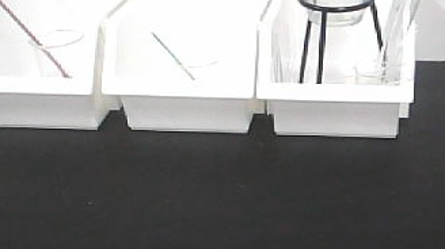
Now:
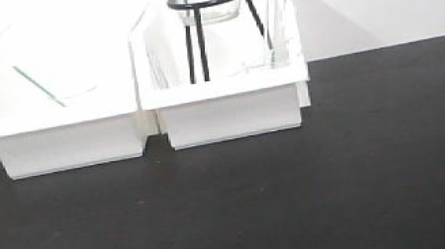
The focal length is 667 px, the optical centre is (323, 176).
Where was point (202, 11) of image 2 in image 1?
[329, 15]
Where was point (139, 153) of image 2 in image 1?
[244, 130]
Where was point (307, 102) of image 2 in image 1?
[406, 114]
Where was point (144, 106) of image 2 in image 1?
[258, 95]
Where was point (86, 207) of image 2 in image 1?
[193, 179]
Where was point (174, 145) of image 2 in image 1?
[276, 130]
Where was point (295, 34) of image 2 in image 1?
[410, 59]
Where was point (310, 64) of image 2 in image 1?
[414, 64]
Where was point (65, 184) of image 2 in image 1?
[177, 148]
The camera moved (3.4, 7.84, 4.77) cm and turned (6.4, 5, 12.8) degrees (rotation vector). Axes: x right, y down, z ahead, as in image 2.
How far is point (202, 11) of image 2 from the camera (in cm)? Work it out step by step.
Same point in image 1: (329, 15)
Lens distortion: small
With the camera's turn undone = (329, 15) rotated by (-6.4, -5, -12.8) degrees = (244, 100)
Disparity in y = 100 - 11 = 89 px
Pixels from centre = 100 - 176 = -76 px
Depth = (focal length · move down - pixels from centre · move ahead) / disparity = (667 · 7.84 - (-76) · 4.77) / 89 = (5229.28 - (-362.52)) / 89 = 5591.8 / 89 = 62.8 cm
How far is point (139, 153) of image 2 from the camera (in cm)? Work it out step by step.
Same point in image 1: (244, 130)
Lens distortion: small
With the camera's turn undone = (244, 130) rotated by (-6.4, -5, -12.8) degrees = (185, 229)
Disparity in y = 229 - 153 = 76 px
Pixels from centre = 229 - 176 = 53 px
Depth = (focal length · move down - pixels from centre · move ahead) / disparity = (667 · 7.84 - 53 · 4.77) / 76 = (5229.28 - 252.81) / 76 = 4976.47 / 76 = 65.5 cm
